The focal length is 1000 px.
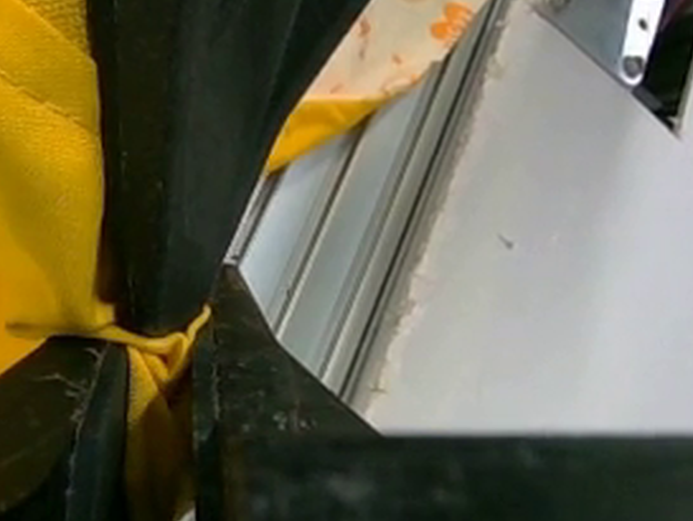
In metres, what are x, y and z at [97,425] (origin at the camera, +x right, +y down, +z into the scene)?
(-0.022, 0.014, 0.087)

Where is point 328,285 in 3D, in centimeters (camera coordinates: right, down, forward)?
(-0.9, 1.0, 43.4)

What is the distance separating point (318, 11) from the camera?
0.108 m

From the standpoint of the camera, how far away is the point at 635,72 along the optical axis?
557 millimetres

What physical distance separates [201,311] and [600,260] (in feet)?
1.414

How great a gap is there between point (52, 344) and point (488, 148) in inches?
15.65

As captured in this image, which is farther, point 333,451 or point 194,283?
point 194,283

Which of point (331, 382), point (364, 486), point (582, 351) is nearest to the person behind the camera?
point (364, 486)

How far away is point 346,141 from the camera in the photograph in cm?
44.7

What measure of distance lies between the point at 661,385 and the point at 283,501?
0.531m

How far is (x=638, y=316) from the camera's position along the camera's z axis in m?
0.533

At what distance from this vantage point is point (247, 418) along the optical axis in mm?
88

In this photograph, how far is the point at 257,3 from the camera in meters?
0.090

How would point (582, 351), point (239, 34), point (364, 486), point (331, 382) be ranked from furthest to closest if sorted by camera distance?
point (582, 351), point (331, 382), point (239, 34), point (364, 486)

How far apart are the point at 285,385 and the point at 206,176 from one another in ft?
0.071

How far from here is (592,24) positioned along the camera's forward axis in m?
0.541

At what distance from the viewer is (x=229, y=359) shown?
103mm

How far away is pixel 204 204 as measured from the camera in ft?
0.331

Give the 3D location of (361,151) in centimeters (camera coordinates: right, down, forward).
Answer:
(0.6, -5.0, 45.1)

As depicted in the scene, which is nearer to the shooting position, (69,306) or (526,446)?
(526,446)

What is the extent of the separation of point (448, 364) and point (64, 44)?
1.233 ft

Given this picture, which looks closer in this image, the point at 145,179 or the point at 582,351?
the point at 145,179
